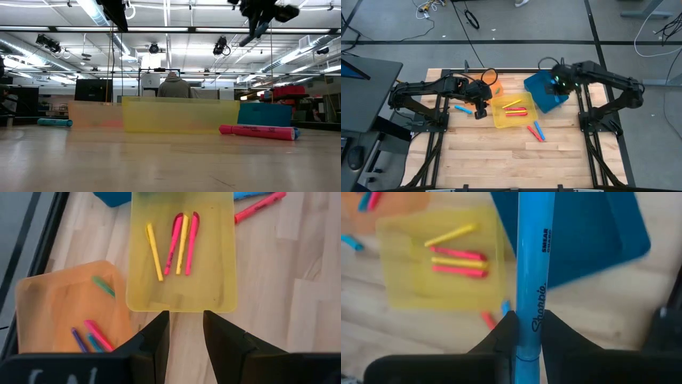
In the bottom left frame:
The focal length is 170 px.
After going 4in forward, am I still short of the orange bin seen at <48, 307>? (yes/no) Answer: Yes.
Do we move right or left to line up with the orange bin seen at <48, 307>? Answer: Left.
